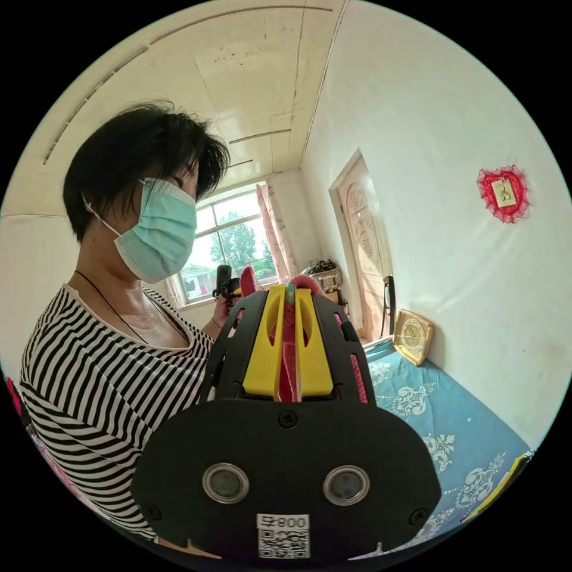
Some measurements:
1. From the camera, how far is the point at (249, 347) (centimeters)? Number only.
7.4
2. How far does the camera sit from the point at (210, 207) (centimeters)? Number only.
296.5
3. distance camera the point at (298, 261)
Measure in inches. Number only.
120.9
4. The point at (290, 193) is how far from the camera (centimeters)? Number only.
278.7
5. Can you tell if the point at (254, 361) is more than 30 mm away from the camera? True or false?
True
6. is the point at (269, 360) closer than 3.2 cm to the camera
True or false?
False
